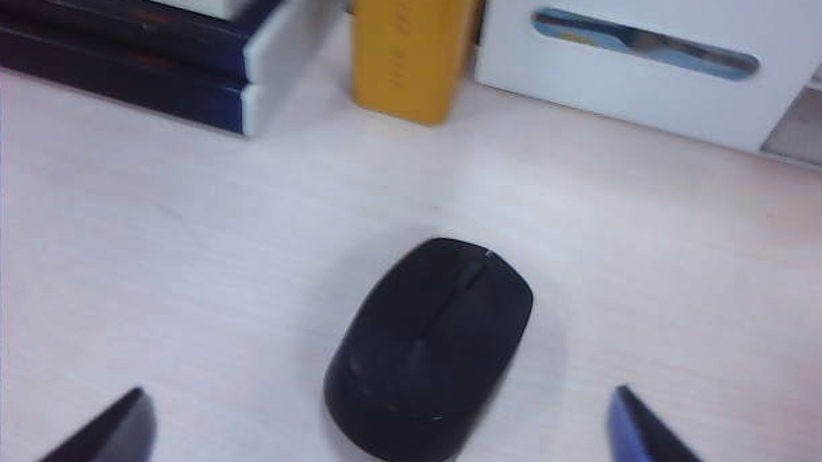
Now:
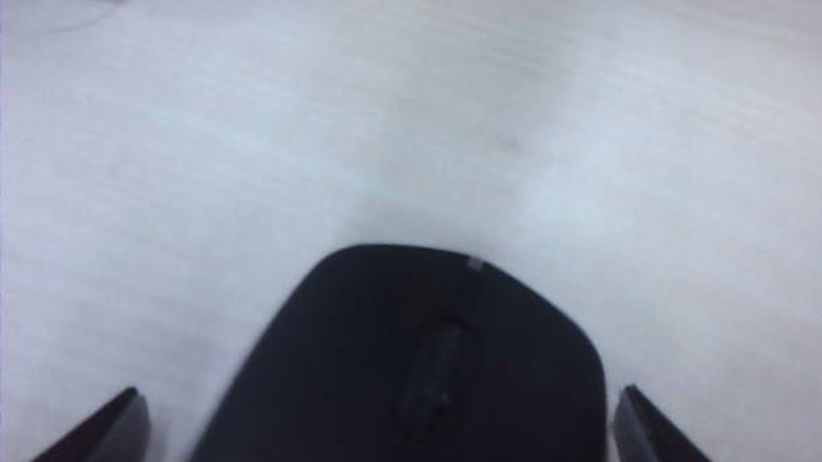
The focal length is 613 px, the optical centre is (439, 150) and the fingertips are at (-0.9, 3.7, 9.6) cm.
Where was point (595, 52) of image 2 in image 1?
[476, 169]
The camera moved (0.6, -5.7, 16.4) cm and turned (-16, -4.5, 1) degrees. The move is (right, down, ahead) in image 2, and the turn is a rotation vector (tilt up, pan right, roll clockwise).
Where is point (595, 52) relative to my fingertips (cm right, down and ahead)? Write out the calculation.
Match in image 1: (476, 169)
Lens distortion: small
With the camera's turn undone = (476, 169) rotated by (16, 4.5, -1) degrees = (526, -7)
Shift in x = 526 − 595 = -69 px
Pixels from centre = 526 − 439 = 87 px
Depth = (focal length × move right − pixels from centre × move ahead) ÷ shift = (613 × 0.6 − 87 × 16.4) ÷ (-69) = (367.8 − 1426.8) ÷ (-69) = -1059 ÷ (-69) = 15.3 cm
Right of the camera = (x − centre x) × depth ÷ focal length = (595 − 439) × 15.3 ÷ 613 = 3.9 cm
Down from the camera = (y − centre y) × depth ÷ focal length = (52 − 150) × 15.3 ÷ 613 = -2.4 cm
Offset = (right, down, depth) − fingertips = (3.9, -2.4, 15.3) − (-0.9, 3.7, 9.6) = (4.8, -6.1, 5.7) cm
Would closing now pinch that exact spot? no
